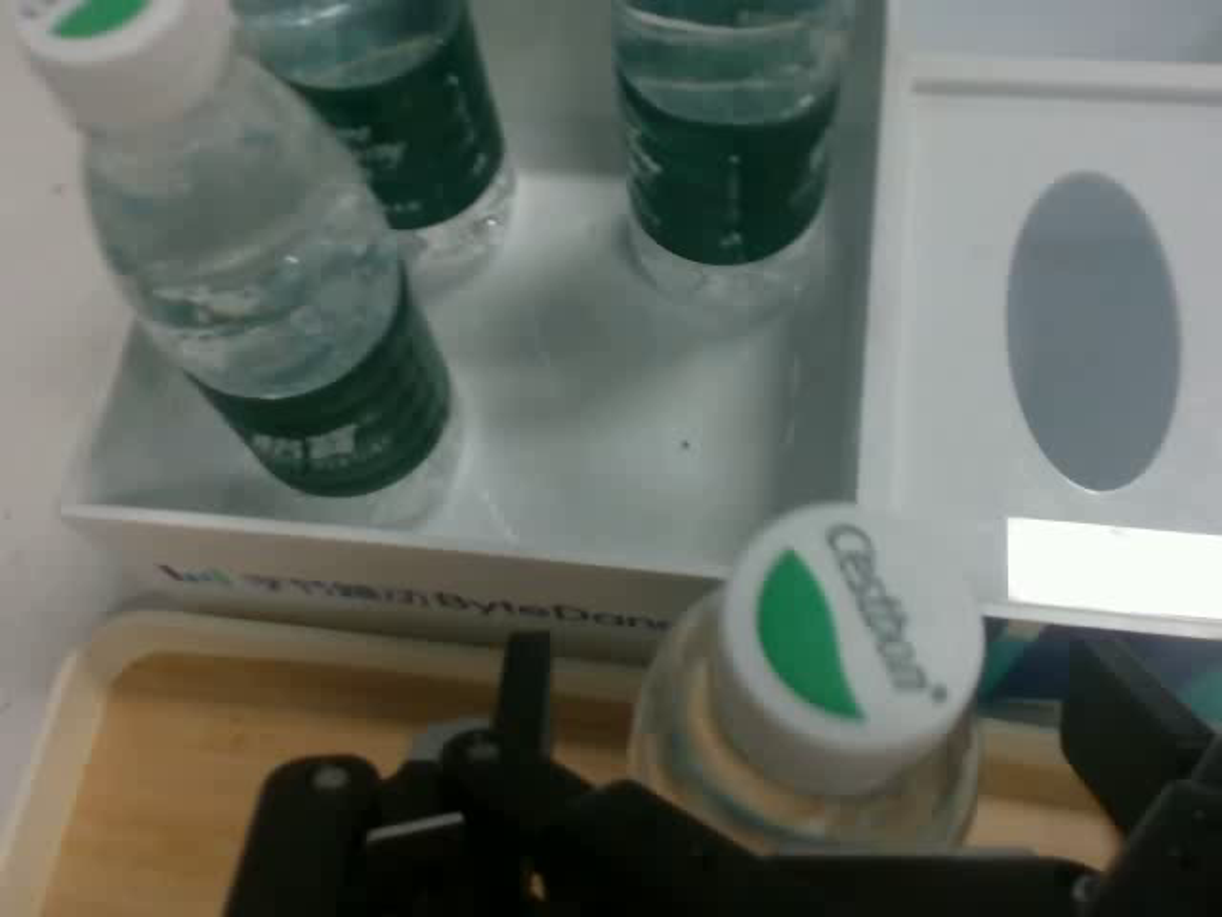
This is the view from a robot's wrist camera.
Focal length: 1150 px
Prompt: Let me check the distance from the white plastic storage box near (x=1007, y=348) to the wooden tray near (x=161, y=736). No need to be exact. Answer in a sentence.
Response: Measured in 3D, the distance from the white plastic storage box near (x=1007, y=348) to the wooden tray near (x=161, y=736) is 26 centimeters.

